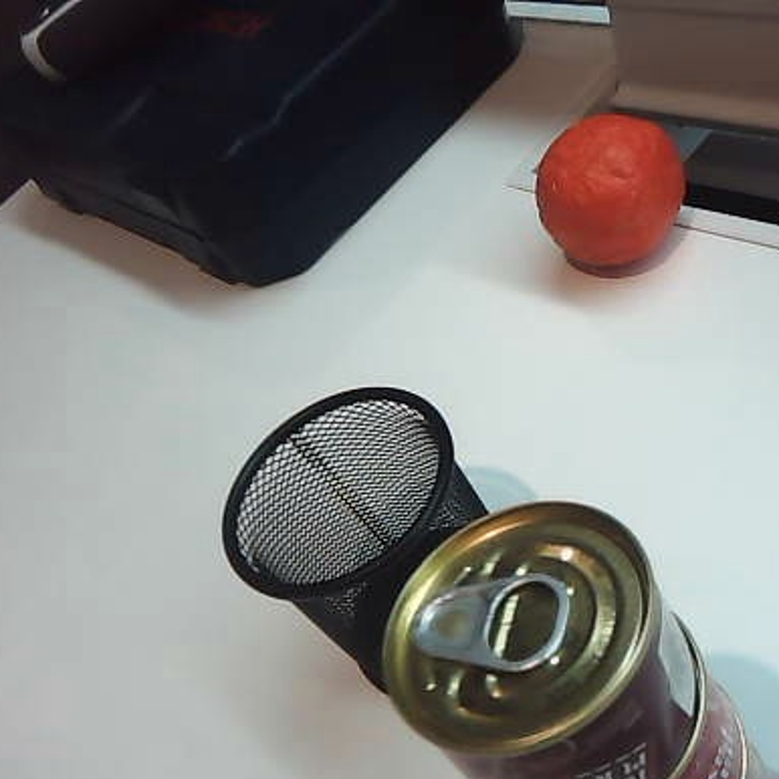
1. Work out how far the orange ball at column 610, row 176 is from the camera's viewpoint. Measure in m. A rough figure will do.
0.44
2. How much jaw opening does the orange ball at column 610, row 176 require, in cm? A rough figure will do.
7
